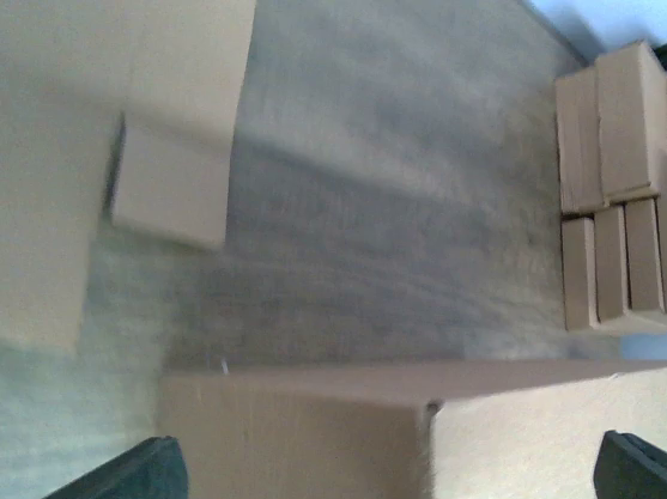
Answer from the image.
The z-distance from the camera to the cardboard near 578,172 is 58.1 cm.
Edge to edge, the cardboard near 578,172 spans 4.7 cm.
